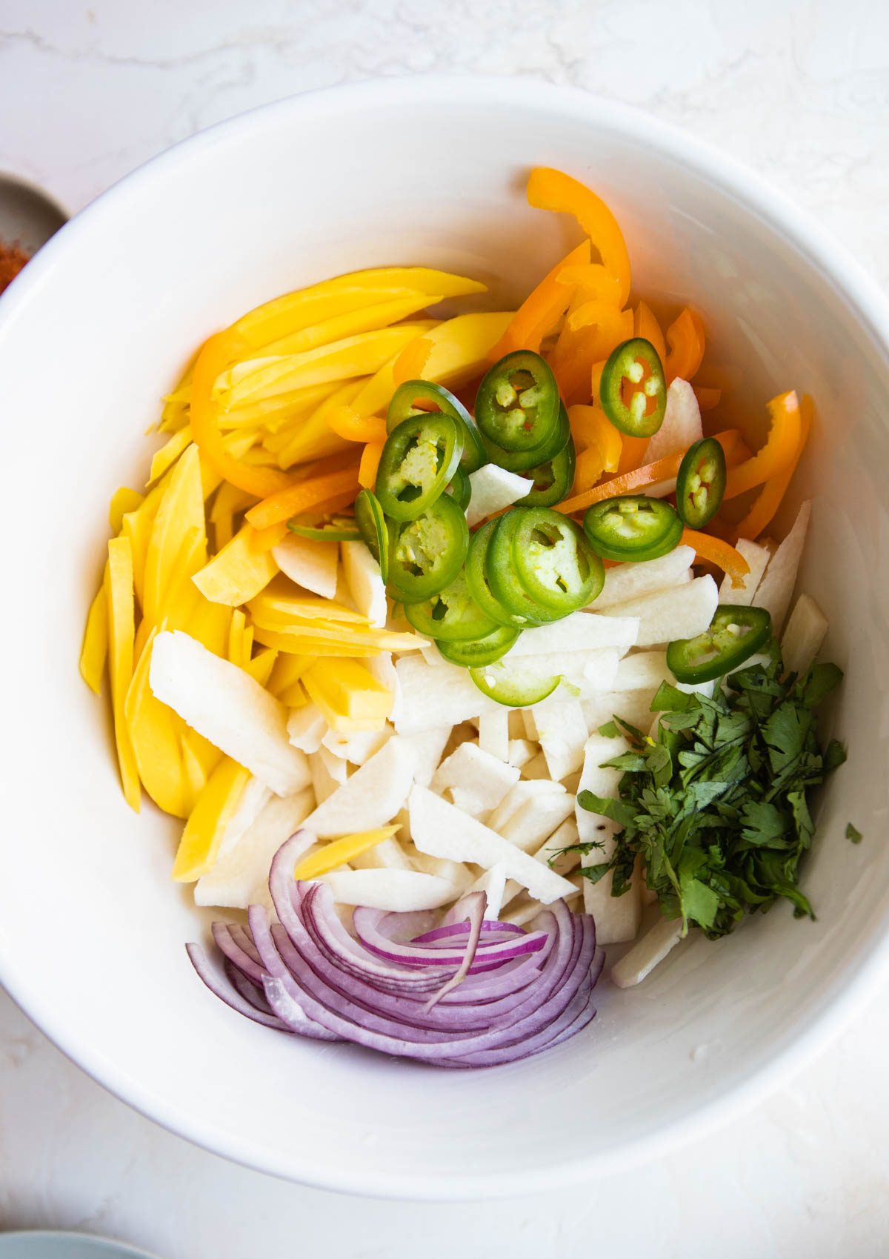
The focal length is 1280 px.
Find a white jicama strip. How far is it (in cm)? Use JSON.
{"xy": [604, 832], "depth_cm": 35.0}
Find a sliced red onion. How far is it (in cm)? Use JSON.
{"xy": [407, 976], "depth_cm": 34.3}
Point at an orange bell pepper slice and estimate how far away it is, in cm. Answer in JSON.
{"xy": [638, 477], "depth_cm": 34.1}
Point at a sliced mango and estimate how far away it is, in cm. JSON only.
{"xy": [121, 656], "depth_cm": 33.9}
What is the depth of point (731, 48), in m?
0.387
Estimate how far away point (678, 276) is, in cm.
33.0
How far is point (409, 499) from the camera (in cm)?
33.8
